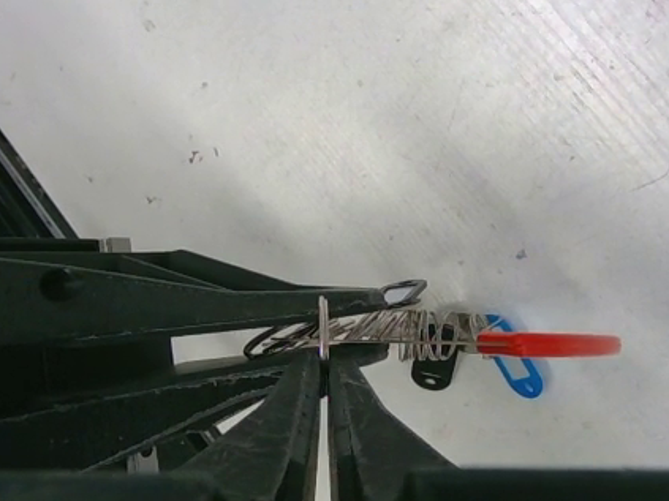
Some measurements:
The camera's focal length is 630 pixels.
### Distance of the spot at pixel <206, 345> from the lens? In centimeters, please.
41.1 centimeters

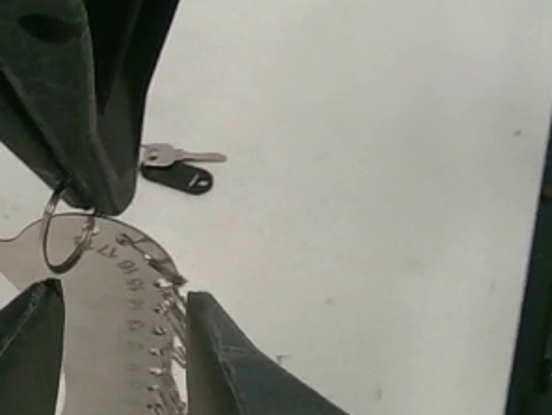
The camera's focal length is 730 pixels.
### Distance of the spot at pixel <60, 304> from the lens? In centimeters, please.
14.1 centimeters

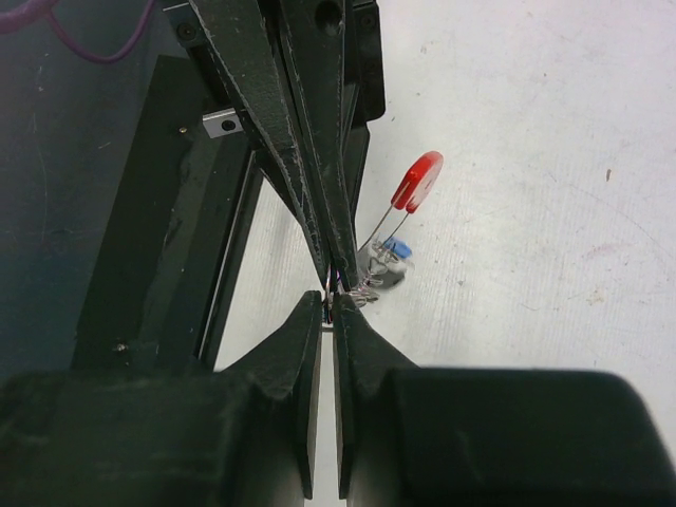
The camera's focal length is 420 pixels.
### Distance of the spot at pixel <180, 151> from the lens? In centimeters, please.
45.9 centimeters

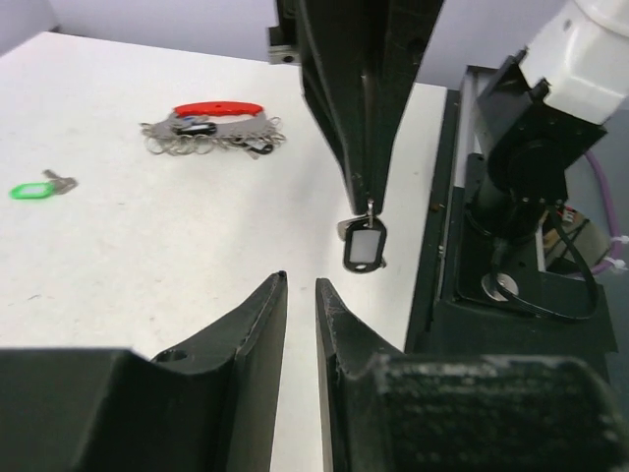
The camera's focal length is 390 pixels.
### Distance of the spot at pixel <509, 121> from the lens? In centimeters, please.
26.7 centimeters

